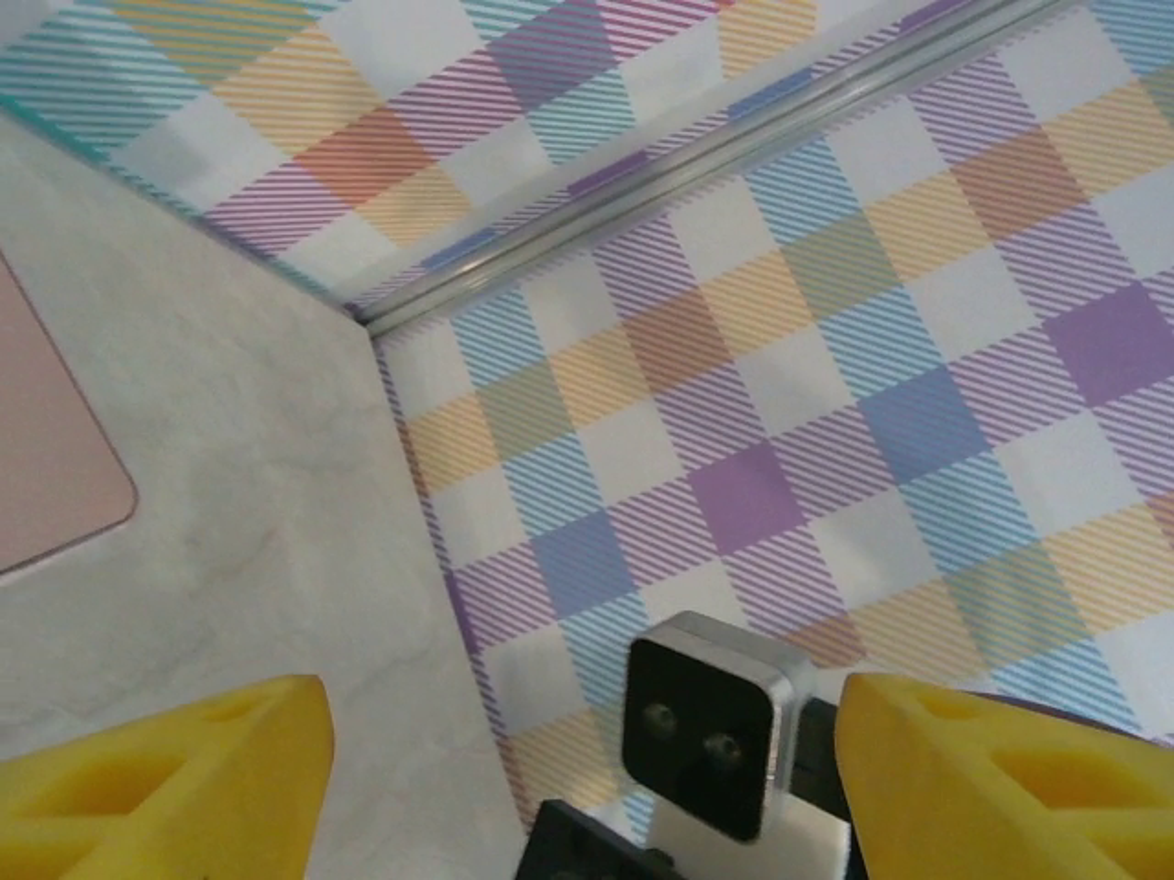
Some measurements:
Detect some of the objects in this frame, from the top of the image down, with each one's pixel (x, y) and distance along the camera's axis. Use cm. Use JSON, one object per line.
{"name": "plaid tablecloth", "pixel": [894, 389], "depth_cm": 68.2}
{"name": "pink flat panel", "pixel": [63, 483], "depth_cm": 24.4}

